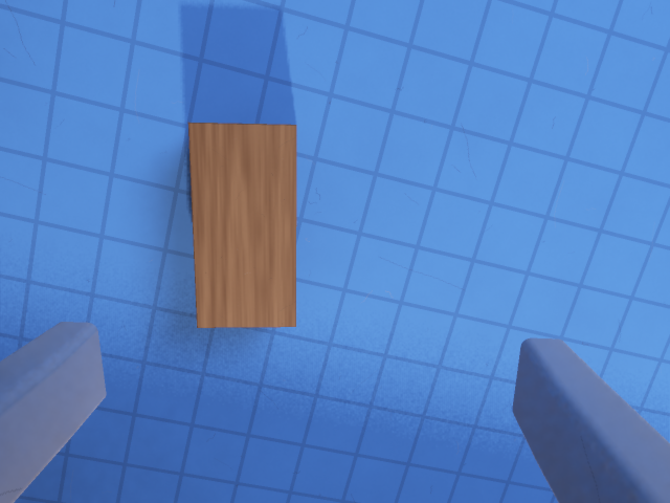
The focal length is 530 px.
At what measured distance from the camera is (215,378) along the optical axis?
352 millimetres

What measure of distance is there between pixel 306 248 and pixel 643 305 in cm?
23.5

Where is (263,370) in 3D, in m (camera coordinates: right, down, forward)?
(-0.048, 0.080, 0.353)

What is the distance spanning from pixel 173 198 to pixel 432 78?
0.173 meters

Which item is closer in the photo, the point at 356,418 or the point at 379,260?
the point at 379,260

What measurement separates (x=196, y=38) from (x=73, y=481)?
303 millimetres

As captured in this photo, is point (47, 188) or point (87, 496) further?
point (87, 496)

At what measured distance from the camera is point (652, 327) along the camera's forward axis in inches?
14.46

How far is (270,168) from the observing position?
0.267m

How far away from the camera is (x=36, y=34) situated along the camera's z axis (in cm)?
29.6

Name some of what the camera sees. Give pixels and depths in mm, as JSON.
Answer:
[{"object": "block", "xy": [244, 223], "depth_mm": 272}]

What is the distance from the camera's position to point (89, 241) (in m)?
0.325

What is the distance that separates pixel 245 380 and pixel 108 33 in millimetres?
228

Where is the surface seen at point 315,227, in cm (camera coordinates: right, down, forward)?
(-1.2, -1.5, 33.3)

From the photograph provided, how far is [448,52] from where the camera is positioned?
0.314 meters

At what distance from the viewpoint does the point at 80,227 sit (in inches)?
12.69

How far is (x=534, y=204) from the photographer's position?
1.116ft

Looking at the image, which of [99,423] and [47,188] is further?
[99,423]
